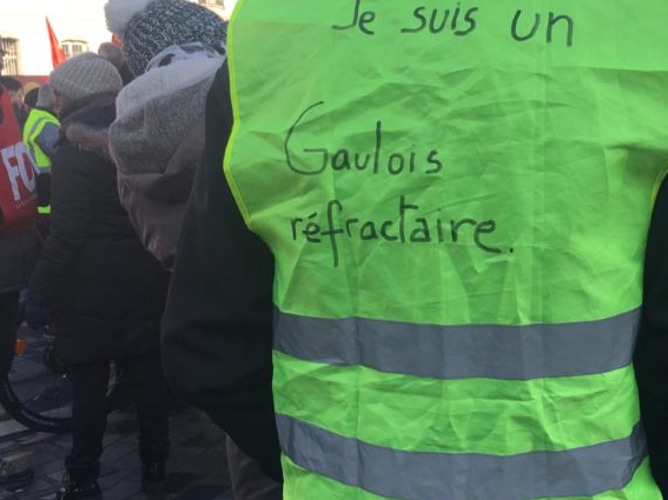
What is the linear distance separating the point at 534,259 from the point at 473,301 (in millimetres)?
98

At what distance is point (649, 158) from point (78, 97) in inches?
141

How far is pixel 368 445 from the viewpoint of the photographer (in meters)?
1.26

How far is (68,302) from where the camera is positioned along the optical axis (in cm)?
424

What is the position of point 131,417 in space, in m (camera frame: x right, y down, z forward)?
(-1.25, 1.04, 5.91)

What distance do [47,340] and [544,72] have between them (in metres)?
6.36

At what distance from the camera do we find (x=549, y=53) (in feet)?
3.81

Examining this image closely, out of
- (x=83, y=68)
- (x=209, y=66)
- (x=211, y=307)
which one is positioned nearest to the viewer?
(x=211, y=307)

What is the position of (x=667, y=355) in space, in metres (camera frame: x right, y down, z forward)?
(0.45, 0.14, 1.23)

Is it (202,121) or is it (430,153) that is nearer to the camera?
(430,153)

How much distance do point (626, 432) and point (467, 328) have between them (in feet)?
0.89

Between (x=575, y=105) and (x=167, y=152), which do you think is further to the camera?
(x=167, y=152)

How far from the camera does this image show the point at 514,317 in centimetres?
119

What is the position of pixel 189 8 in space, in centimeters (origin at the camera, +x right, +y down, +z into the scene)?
(-45, -75, 300)

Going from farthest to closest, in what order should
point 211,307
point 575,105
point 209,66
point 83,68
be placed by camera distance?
point 83,68, point 209,66, point 211,307, point 575,105

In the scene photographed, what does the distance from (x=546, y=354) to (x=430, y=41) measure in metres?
0.43

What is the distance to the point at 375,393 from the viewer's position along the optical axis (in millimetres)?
1255

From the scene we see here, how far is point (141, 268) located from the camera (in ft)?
13.9

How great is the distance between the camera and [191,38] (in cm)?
293

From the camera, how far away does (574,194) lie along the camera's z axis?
115cm

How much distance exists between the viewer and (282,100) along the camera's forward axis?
1313 millimetres

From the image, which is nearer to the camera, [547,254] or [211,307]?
[547,254]

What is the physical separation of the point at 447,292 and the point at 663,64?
0.40 metres
